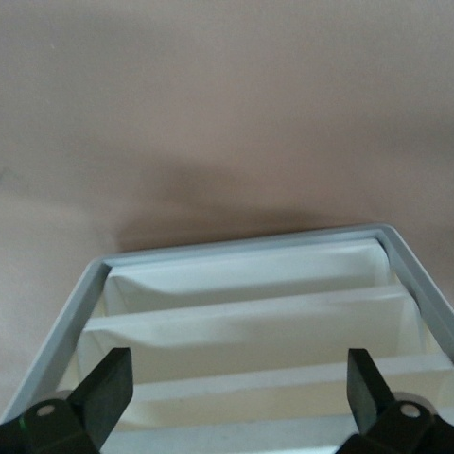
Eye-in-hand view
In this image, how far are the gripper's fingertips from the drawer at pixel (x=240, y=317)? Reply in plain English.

The gap is 114 mm.

